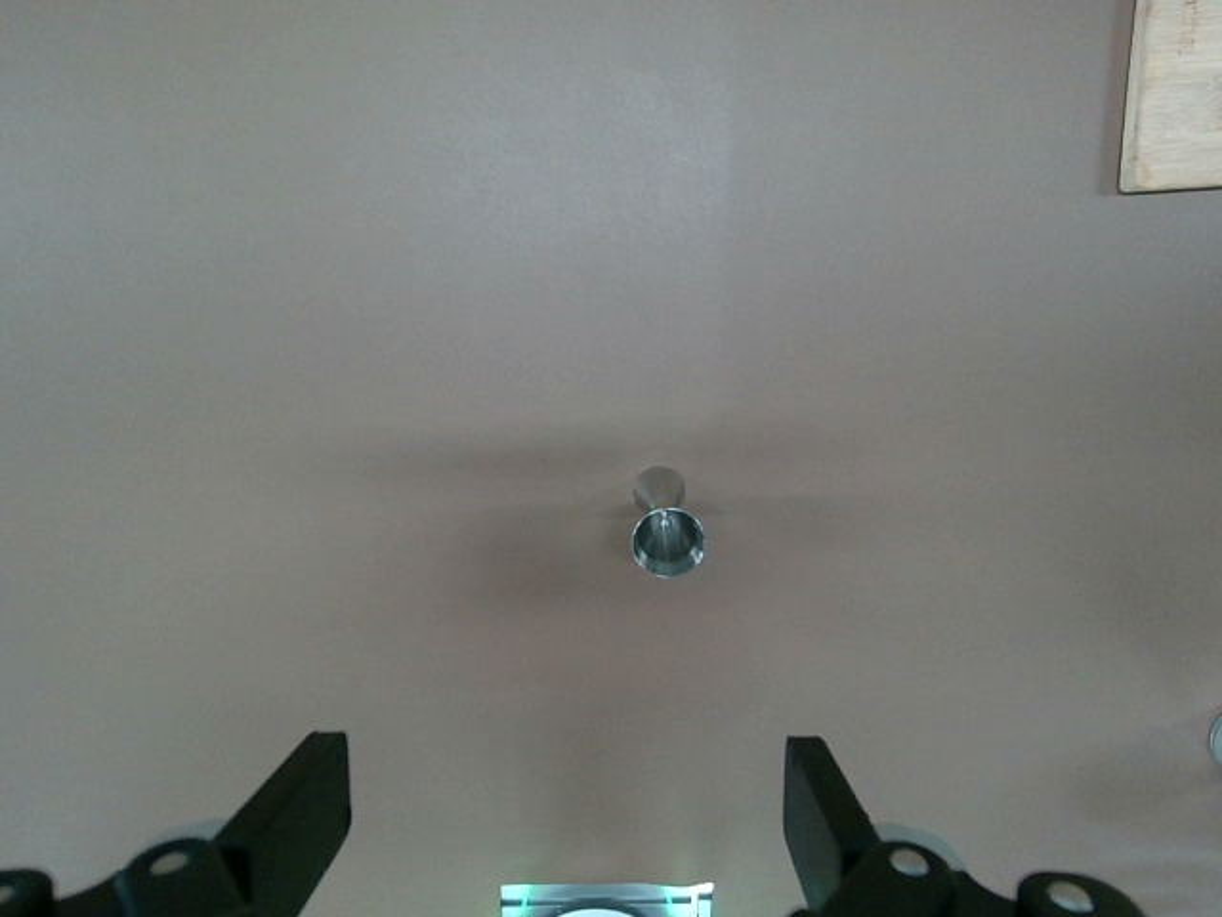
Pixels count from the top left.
left or right: which way does the small silver jigger go to reach the wooden cutting board at pixel (1173, 106)?
a. left
b. right
b
Is the small silver jigger narrow enough to fit in a gripper that opens to 30 mm?
a. Yes
b. No
b
To reach the wooden cutting board at pixel (1173, 106), which vertical direction in the picture must the small silver jigger travel?
a. up
b. down
a
